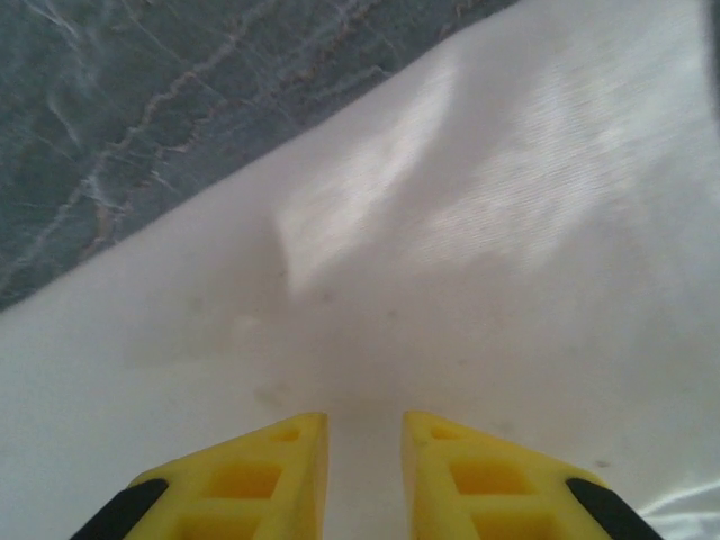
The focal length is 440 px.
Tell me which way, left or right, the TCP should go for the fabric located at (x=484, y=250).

Right.

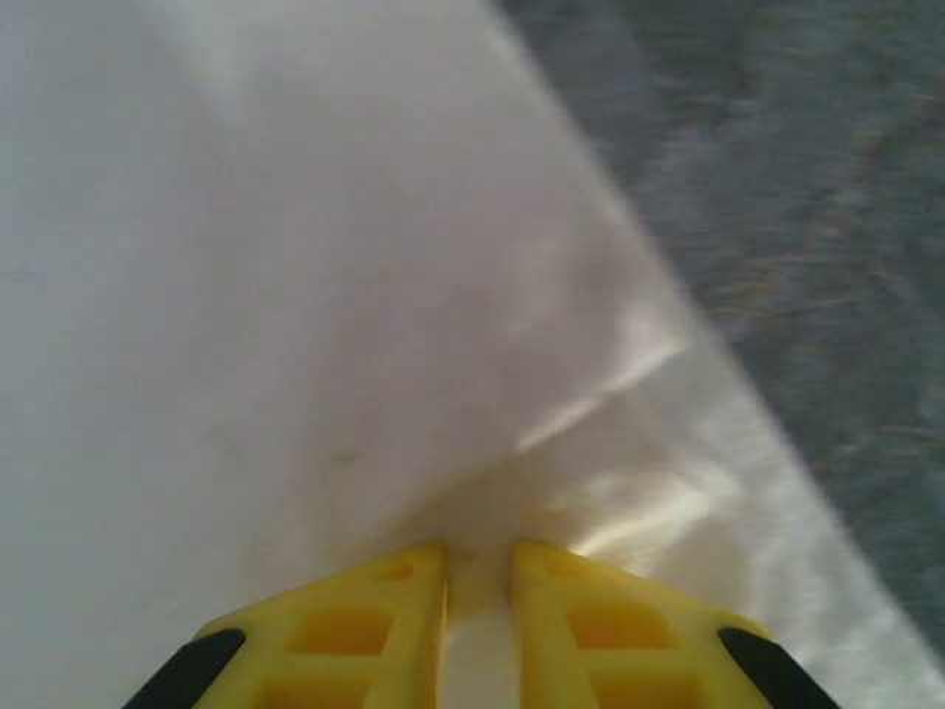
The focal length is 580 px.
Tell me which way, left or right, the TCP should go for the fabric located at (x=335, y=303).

Left.

